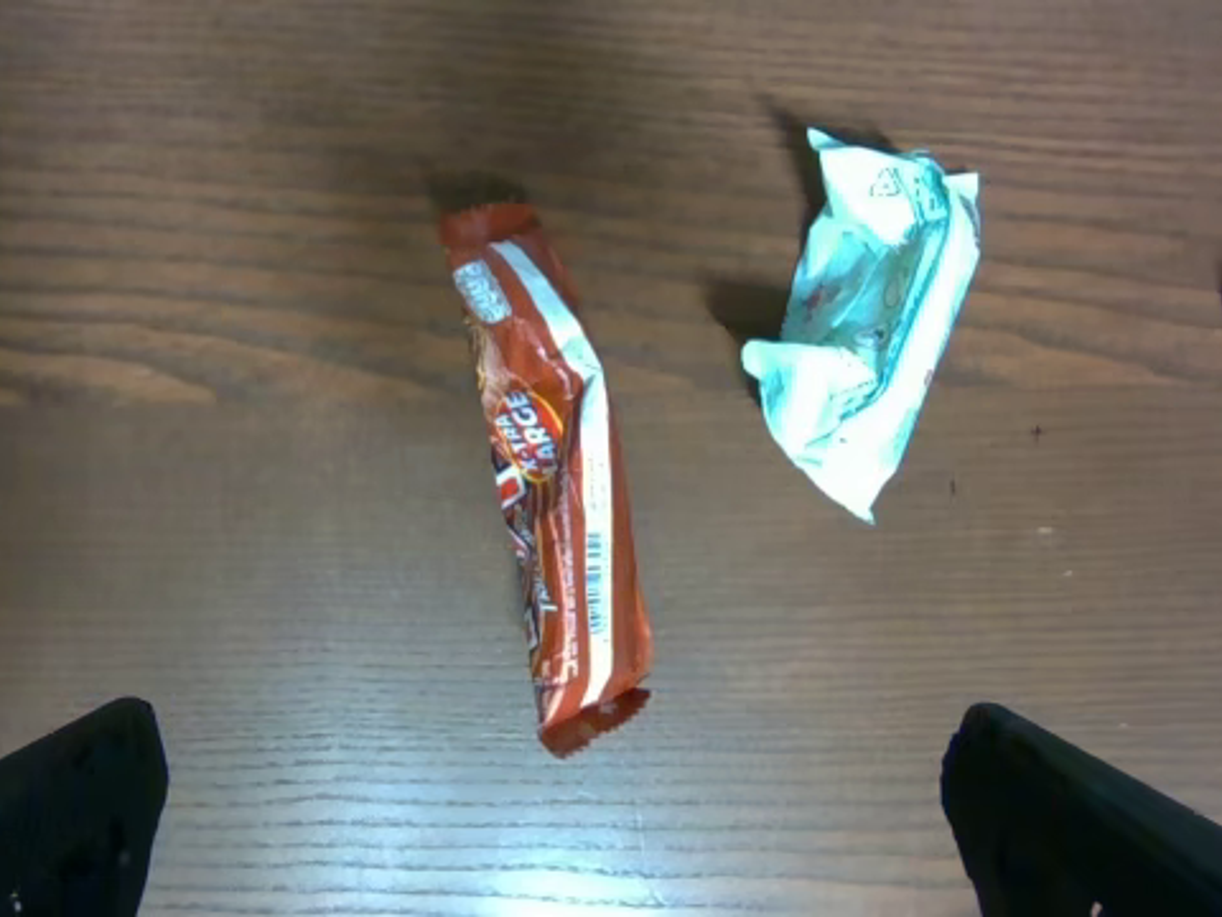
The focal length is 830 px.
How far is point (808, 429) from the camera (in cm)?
25.9
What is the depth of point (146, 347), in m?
0.271
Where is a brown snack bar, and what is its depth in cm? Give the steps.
Position in the image: (546, 398)
Endpoints: (503, 204), (607, 729)
Apparent span = √((607 - 503)² + (729 - 204)²) = 535 px
Actual span ≈ 16.7 cm
Depth = focal length × actual span / apparent span = 830 × 16.7 / 535 = 25.9 cm
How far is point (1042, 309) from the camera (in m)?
0.301
